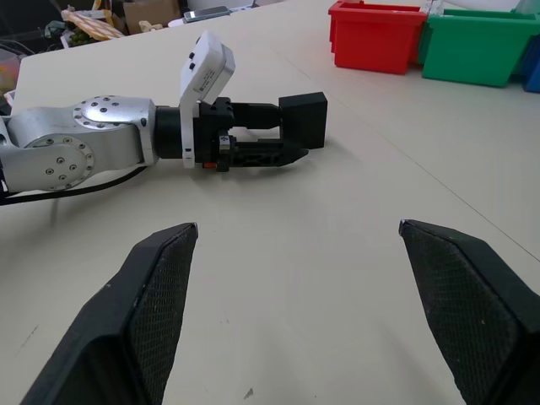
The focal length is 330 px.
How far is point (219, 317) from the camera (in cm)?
21.4
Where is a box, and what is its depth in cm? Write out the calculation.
Location: (304, 118)
Edge pixels: (281, 120), (326, 120)
Apparent span = 326 - 281 = 45 px
Physical span ≈ 4.5 cm
Depth = focal length × physical span / apparent span = 330 × 4.5 / 45 = 33.0 cm
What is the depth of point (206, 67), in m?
0.245
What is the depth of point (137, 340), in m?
0.060
